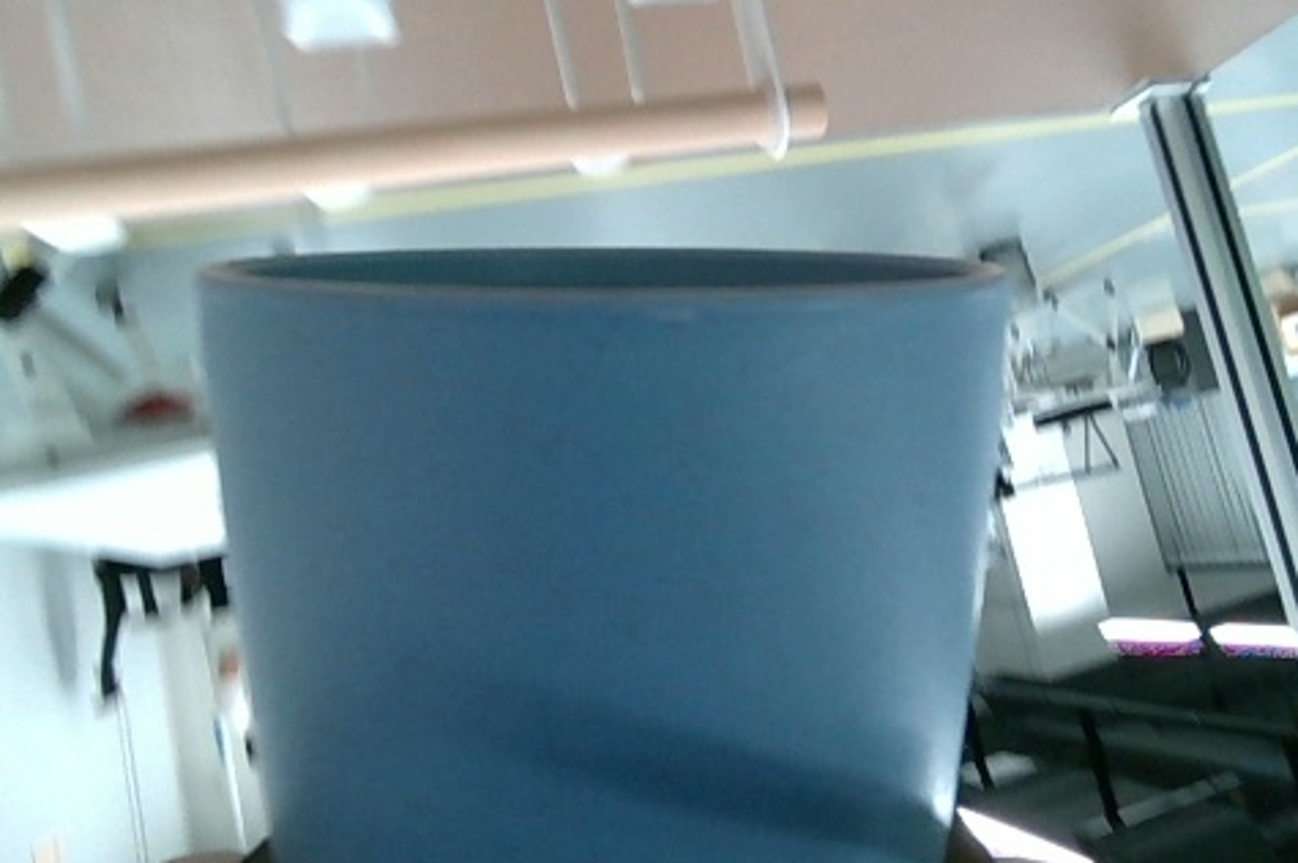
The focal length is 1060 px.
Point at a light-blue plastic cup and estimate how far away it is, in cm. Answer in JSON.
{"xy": [608, 531], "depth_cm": 7.8}
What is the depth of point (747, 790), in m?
0.087
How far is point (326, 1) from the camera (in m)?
0.200
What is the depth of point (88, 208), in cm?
22.2
